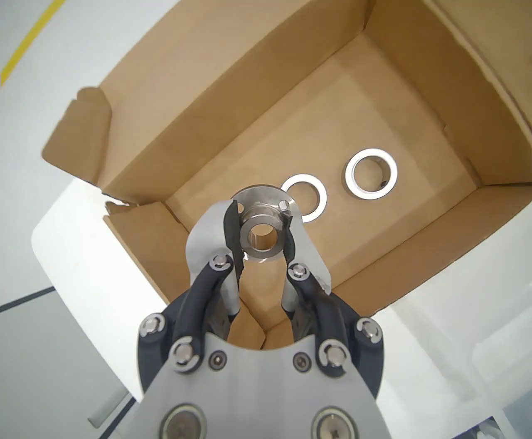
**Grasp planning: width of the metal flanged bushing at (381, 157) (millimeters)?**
Somewhere near 50 mm.

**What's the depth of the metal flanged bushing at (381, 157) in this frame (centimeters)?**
I'd say 19.0 cm.

